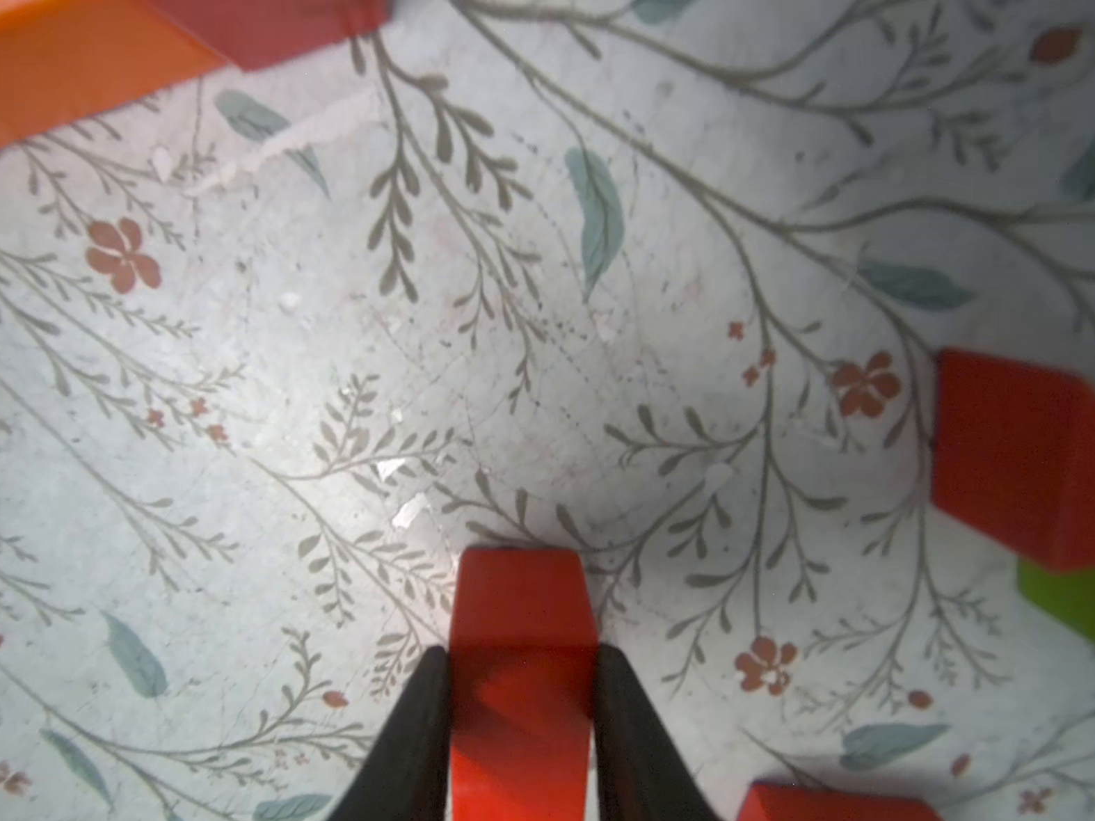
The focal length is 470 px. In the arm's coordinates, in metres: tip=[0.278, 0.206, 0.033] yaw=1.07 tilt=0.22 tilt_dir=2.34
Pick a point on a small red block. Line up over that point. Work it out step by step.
Small red block: at (522, 614)
Spot straight below the gripper: (530, 676)
Error right in the picture ≈ -0.001 m
Error up in the picture ≈ 0.013 m
Picture right, in the arm's axes = (cos(yaw), sin(yaw)) = (cos(1.07), sin(1.07)) = (0.480, 0.877)
Picture up, in the arm's axes = (-sin(yaw), cos(yaw)) = (-0.877, 0.480)
Move = error right × picture right + error up × picture up = -0.001 × (0.480, 0.877) + 0.013 × (-0.877, 0.480) = (-0.012, 0.005) m
New position = tip + move = (0.278, 0.206) + (-0.012, 0.005) = (0.266, 0.211) m
Distance to move = √((-0.012)² + 0.005²) = 0.013 m
Already lined up (within 0.02 m)? 0.013 < 0.02, so yes
